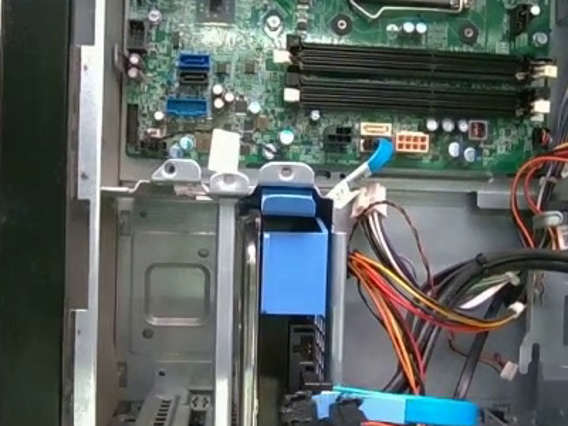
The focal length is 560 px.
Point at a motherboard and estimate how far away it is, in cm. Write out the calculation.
Position in the image: (321, 10)
Endpoints: (127, 19), (550, 19)
Span in the image = 550 - 127 = 423 px
Physical span ≈ 24.5 cm
Distance from the camera = focal length * physical span / span in the image = 560 * 24.5 / 423 = 32.4 cm
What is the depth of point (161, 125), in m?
0.31
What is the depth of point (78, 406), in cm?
16.4
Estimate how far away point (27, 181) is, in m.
0.16
